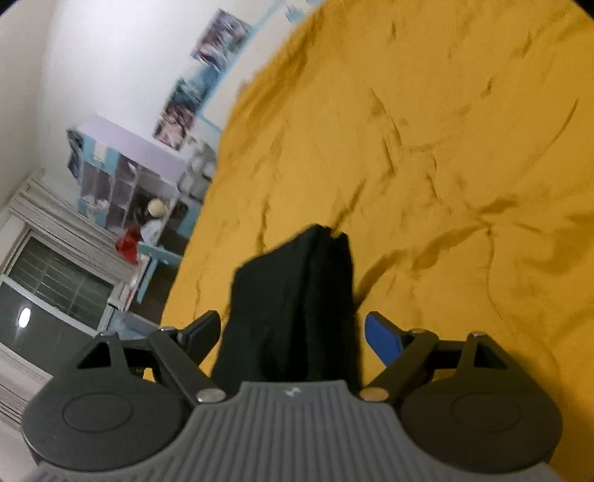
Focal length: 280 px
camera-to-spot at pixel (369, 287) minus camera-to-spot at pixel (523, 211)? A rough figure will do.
The gap is 106 mm.

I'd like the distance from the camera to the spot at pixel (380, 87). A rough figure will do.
Approximately 447 mm.

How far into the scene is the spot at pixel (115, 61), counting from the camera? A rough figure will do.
It's about 1499 mm away.

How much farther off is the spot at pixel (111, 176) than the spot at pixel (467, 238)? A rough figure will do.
Close to 2020 mm.

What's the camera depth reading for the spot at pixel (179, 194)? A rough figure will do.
Depth: 2063 mm.

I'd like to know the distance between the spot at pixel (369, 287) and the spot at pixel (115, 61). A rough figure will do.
roughly 2507 mm

